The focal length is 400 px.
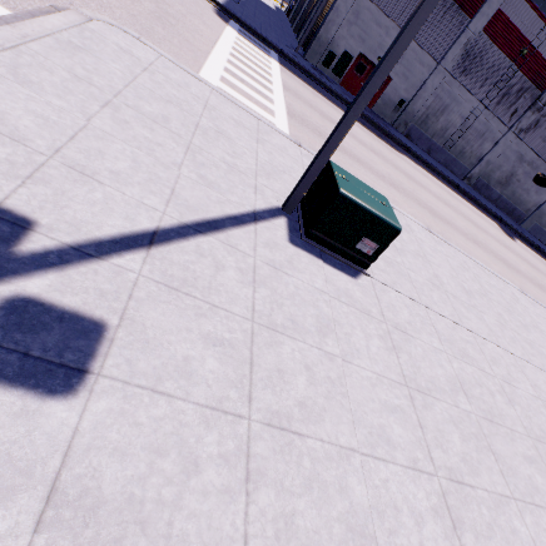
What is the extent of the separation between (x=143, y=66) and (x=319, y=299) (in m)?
6.15

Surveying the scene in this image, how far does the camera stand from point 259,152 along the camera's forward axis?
8.73m

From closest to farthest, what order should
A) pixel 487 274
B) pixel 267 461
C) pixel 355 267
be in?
pixel 267 461 → pixel 355 267 → pixel 487 274

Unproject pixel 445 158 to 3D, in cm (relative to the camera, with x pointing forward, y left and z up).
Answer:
(3191, -1398, 917)

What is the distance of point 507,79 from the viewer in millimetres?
28582

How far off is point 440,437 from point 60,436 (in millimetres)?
4173

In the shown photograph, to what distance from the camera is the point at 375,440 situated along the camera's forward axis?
13.4 feet

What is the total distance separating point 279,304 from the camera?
496 cm

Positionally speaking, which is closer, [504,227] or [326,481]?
[326,481]

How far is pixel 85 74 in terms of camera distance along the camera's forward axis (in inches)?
266

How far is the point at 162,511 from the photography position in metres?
2.53

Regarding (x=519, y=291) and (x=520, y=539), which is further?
(x=519, y=291)

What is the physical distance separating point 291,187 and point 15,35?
4.72m

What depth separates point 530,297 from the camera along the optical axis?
14110 millimetres

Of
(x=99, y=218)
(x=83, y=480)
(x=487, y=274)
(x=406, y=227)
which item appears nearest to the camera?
(x=83, y=480)

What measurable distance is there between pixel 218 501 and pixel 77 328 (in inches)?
66.6

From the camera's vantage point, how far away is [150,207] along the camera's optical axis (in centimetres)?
502

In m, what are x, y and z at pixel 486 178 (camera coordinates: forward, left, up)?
(32.89, -18.08, 7.91)

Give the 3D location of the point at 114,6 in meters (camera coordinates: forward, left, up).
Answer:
(11.46, 4.04, 6.87)

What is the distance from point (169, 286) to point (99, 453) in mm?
1849

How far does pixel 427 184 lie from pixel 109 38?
17.3 m

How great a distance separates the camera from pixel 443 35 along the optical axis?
27141 millimetres

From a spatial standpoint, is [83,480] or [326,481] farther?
[326,481]
